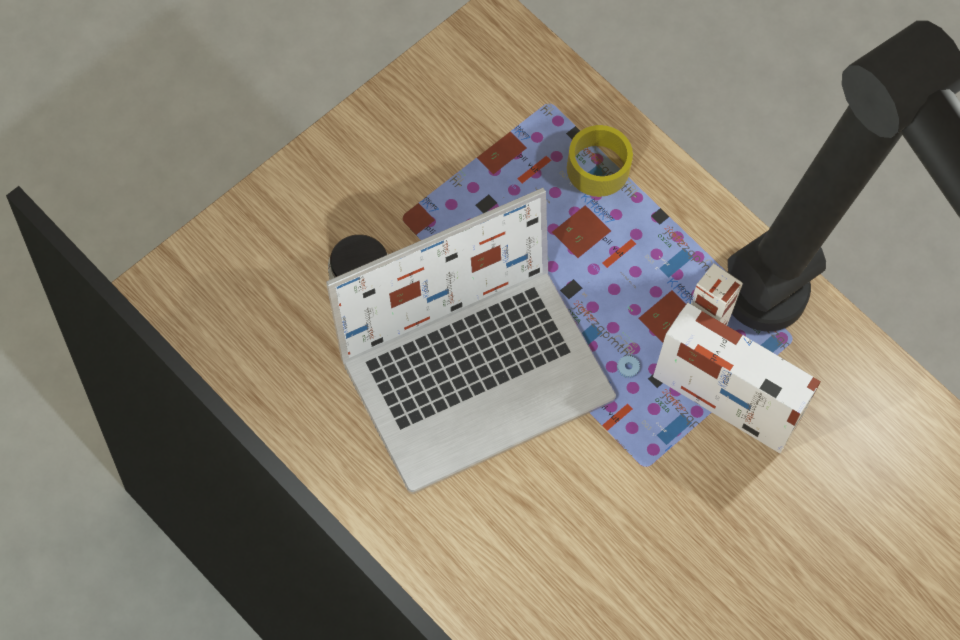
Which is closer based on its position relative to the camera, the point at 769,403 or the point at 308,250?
the point at 769,403

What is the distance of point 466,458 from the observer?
2655 millimetres

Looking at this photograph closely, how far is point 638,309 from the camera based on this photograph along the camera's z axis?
276.6 cm

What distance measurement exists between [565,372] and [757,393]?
0.283 m

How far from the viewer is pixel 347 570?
2289 millimetres

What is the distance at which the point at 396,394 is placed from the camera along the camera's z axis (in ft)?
8.822

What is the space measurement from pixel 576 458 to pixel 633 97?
1266mm

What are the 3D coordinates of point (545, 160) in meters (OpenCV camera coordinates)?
(0.096, -0.233, 2.858)

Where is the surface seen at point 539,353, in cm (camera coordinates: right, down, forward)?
(8.3, 4.7, 272.1)

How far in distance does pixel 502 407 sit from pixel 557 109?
48.5cm

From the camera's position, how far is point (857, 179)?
2.324 m

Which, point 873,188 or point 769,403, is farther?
point 873,188

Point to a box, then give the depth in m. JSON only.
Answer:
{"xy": [734, 377], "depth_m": 2.573}

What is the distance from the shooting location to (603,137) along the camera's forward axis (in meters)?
2.846

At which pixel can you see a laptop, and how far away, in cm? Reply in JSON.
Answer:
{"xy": [465, 344], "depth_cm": 272.2}

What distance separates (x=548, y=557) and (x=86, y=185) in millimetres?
1440

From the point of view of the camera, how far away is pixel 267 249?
109.65 inches

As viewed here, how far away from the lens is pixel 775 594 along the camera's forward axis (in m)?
2.606
